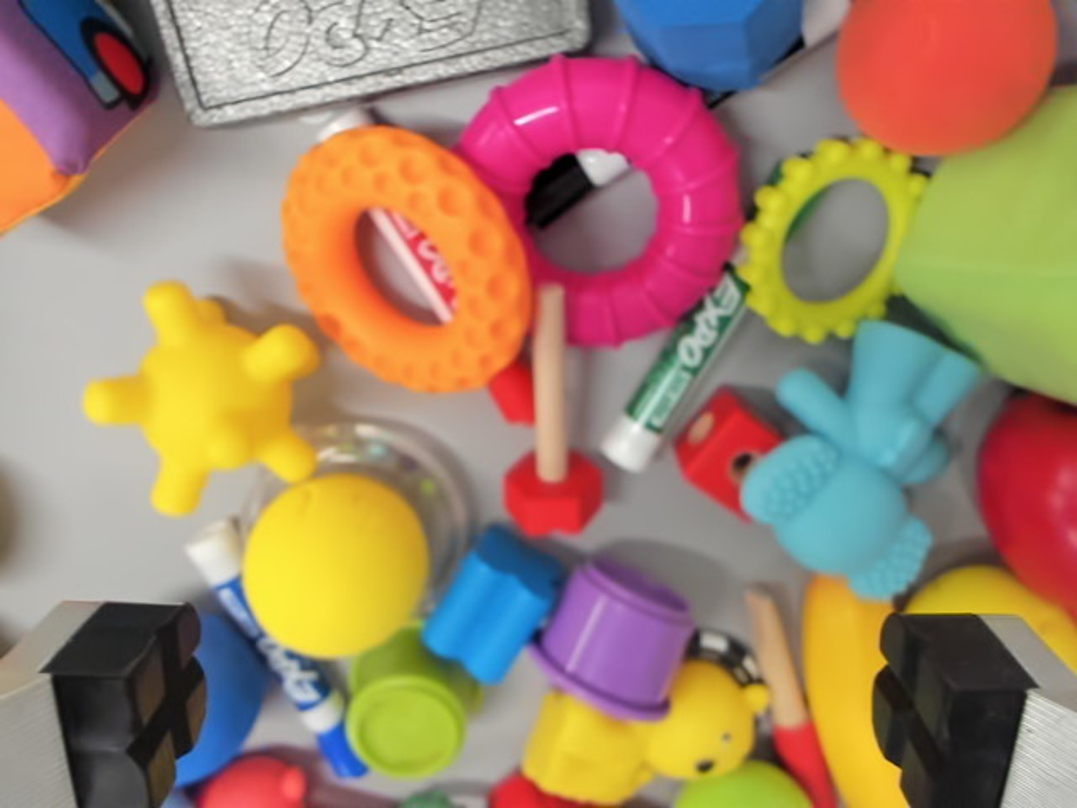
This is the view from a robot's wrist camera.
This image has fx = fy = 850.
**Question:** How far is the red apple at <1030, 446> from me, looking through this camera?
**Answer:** The red apple at <1030, 446> sits about 11 in away.

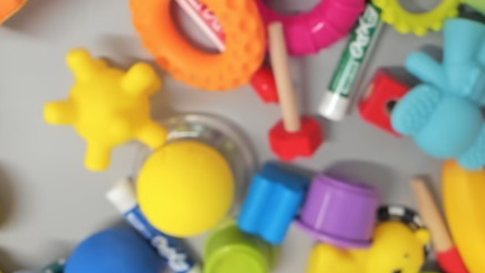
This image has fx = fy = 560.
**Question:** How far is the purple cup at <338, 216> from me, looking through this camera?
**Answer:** The purple cup at <338, 216> sits about 15 in away.

